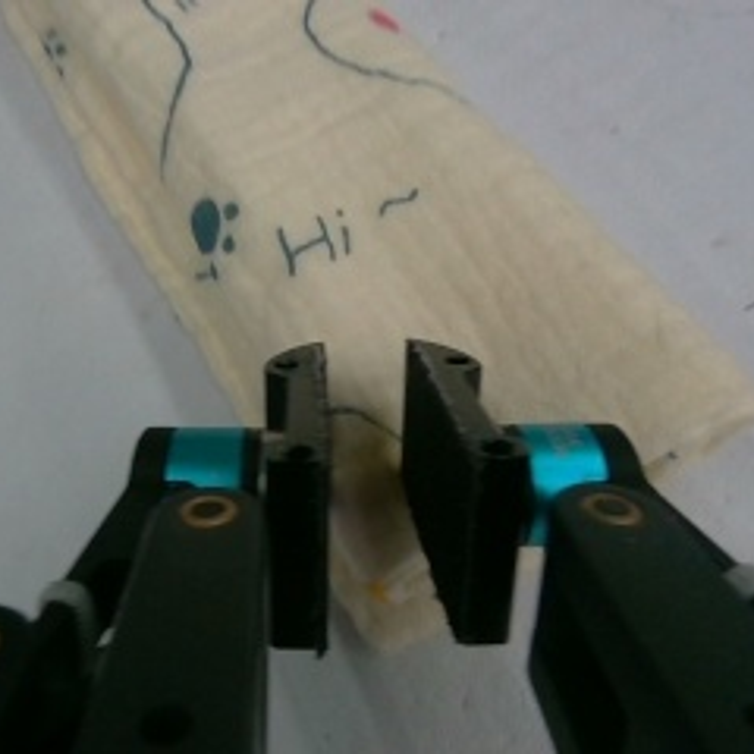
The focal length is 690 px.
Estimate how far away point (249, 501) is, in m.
0.07
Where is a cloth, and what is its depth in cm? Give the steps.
Pixel: (384, 190)
Endpoints: (192, 335), (505, 136)
Apparent size = sqrt((505 - 192)^2 + (335 - 136)^2) = 371 px
Real size ≈ 7.3 cm
Depth = focal length * real size / apparent size = 690 * 7.3 / 371 = 13.6 cm
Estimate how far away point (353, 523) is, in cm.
10.2
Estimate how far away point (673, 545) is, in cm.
6.2
